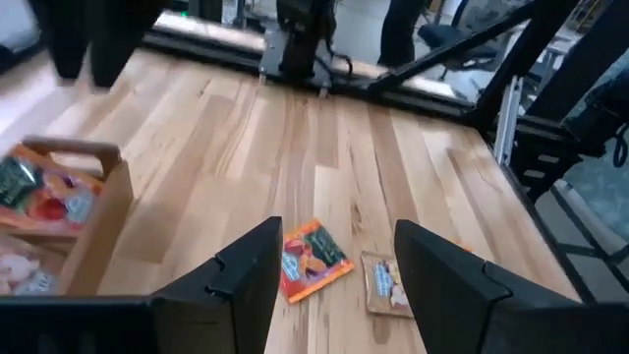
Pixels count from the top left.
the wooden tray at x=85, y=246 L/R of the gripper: left
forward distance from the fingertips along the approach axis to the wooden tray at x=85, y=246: 10 cm
